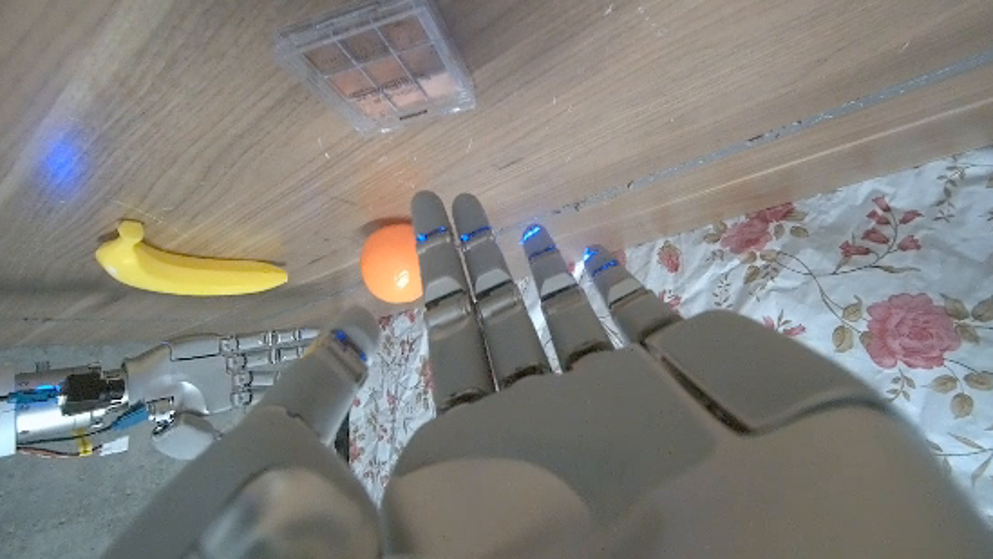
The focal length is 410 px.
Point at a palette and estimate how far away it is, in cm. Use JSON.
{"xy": [380, 73], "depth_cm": 19.6}
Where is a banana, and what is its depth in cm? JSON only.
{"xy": [190, 265], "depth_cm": 39.7}
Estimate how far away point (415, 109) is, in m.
0.222
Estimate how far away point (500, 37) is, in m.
0.199
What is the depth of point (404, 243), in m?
0.383
